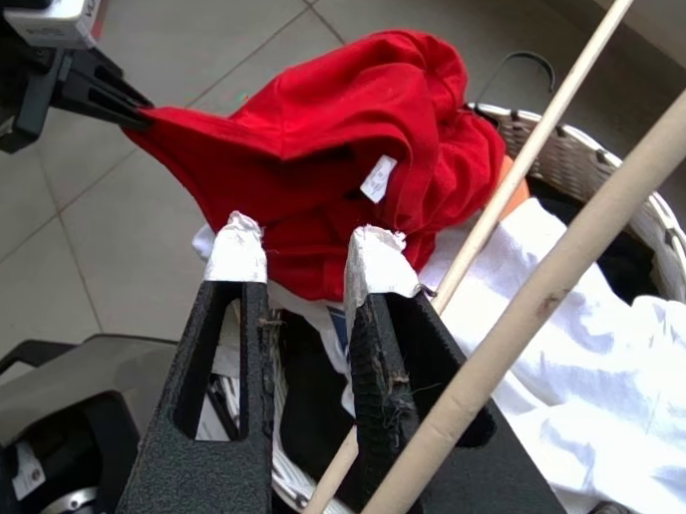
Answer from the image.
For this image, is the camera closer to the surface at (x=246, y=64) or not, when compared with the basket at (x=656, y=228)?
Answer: no
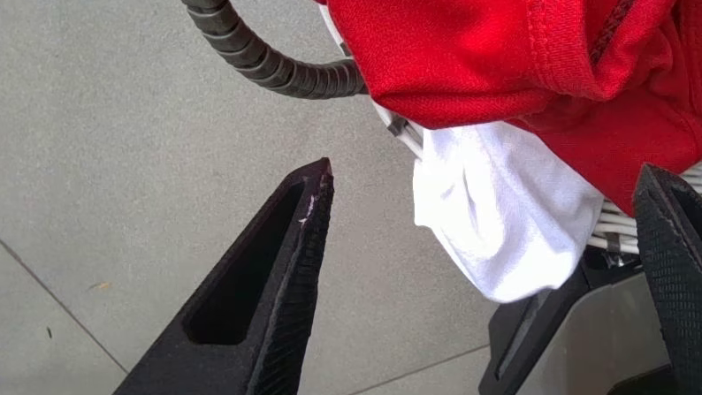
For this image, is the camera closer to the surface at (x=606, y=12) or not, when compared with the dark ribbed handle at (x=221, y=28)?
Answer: yes
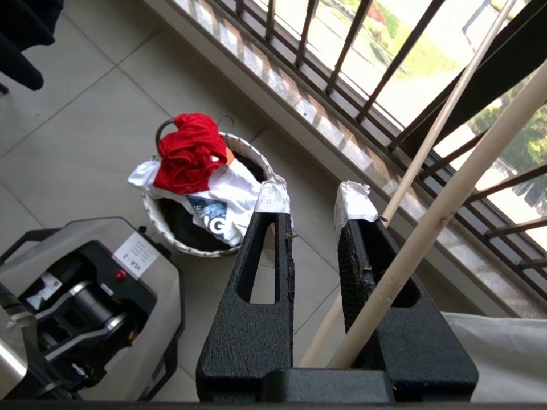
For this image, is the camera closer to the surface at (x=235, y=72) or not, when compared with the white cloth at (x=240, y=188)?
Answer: no
